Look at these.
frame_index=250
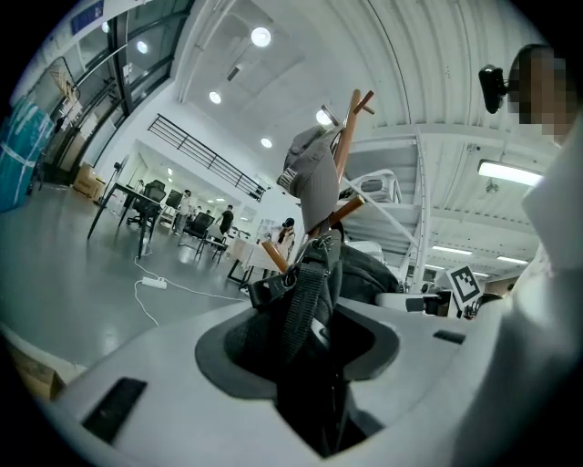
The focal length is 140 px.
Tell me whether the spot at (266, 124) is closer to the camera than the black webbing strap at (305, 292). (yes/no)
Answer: no
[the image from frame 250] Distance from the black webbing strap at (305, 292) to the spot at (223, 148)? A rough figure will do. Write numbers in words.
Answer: fifteen feet
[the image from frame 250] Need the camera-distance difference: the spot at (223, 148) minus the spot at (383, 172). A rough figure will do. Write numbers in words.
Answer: ten feet
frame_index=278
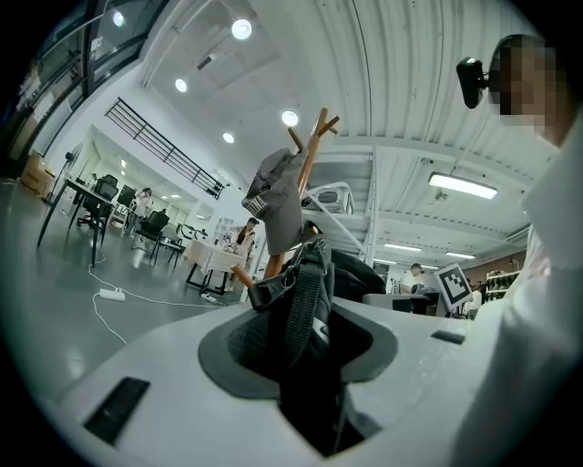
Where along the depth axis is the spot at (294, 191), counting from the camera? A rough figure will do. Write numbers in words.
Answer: one foot
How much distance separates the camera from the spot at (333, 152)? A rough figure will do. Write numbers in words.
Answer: three feet
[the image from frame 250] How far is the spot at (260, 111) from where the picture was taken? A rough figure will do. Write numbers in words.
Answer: nine feet
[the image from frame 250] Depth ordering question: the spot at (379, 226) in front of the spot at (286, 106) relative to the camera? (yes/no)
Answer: yes
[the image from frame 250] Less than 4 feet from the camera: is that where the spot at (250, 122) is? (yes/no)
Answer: no
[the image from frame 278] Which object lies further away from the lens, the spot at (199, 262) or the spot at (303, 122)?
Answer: the spot at (303, 122)
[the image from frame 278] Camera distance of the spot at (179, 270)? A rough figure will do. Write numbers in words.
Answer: six feet
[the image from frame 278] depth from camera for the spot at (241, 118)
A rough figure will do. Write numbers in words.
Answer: nine feet
